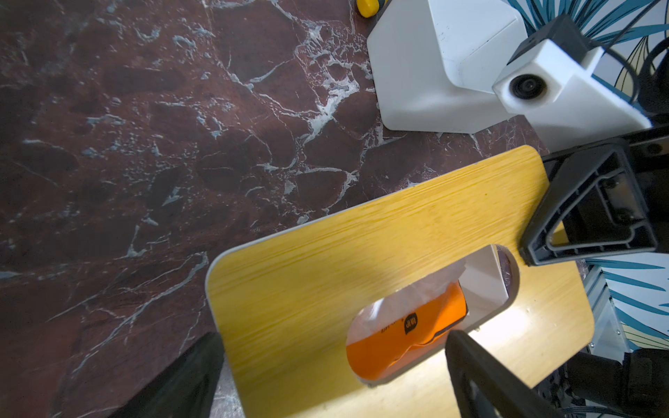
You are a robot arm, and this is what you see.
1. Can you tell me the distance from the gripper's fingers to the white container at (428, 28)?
approximately 0.261 m
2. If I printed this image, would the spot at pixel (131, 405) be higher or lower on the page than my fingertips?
lower
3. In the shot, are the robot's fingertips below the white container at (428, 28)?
yes
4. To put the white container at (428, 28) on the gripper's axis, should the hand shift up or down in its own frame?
up
